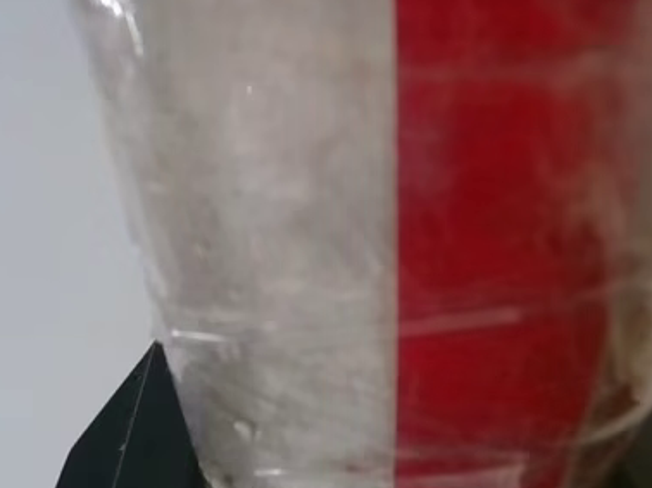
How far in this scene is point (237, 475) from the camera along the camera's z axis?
0.066 m

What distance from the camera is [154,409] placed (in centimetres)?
7.1

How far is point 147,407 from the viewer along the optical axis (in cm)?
7.2

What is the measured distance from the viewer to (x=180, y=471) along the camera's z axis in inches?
2.56

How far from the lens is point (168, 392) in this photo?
72 mm
